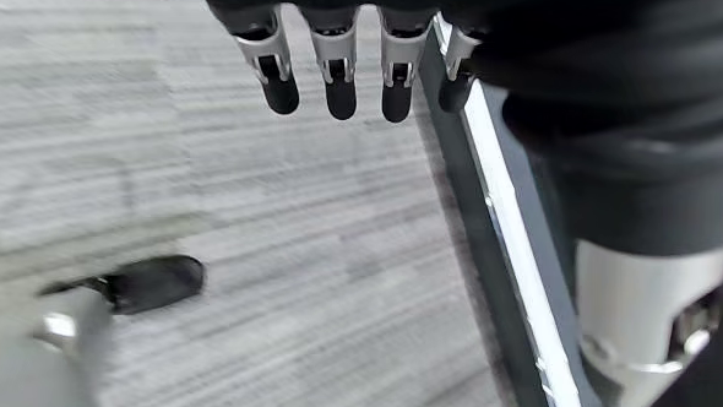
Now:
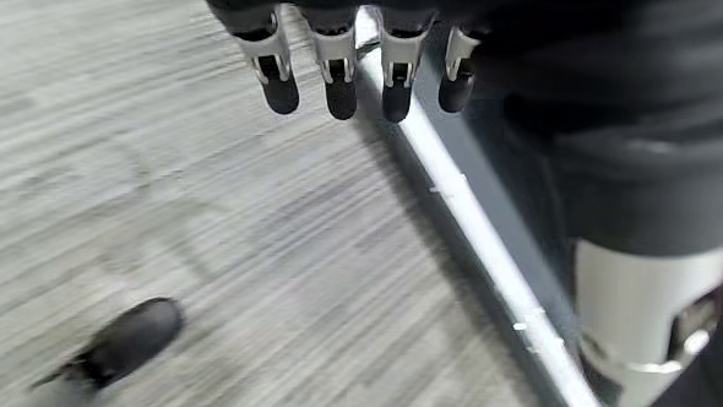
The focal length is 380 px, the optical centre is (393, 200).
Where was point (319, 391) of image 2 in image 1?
[296, 221]
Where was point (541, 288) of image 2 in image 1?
[524, 197]
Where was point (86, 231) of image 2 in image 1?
[146, 2]
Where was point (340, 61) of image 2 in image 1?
on the gripper
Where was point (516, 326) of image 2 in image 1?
[492, 227]
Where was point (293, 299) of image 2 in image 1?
[298, 136]
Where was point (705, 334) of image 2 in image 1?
on the gripper
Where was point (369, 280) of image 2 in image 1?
[369, 153]
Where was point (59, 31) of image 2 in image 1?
out of view
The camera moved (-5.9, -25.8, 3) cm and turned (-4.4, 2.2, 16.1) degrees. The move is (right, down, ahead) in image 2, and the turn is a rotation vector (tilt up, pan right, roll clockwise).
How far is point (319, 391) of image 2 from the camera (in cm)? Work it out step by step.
Same point in image 1: (296, 221)
Lens distortion: small
With the camera's turn undone = (296, 221) rotated by (4.4, -2.2, -16.1) degrees = (287, 221)
Parallax in y = 221 - 391 = -170 px
Pixels from centre = 221 - 200 = 21 px
Depth = (focal length * move down - pixels from centre * move ahead) / parallax = (380 * (-25.8) - 21 * 3) / (-170) = (-9804 - 63) / (-170) = -9867 / (-170) = 58.0 cm
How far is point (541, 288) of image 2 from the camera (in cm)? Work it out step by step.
Same point in image 1: (524, 197)
Lens distortion: small
With the camera's turn undone = (524, 197) rotated by (4.4, -2.2, -16.1) degrees = (499, 134)
Parallax in y = 134 - 288 = -154 px
Pixels from centre = 134 - 200 = -66 px
Depth = (focal length * move down - pixels from centre * move ahead) / parallax = (380 * (-25.8) - (-66) * 3) / (-154) = (-9804 - (-198)) / (-154) = -9606 / (-154) = 62.4 cm
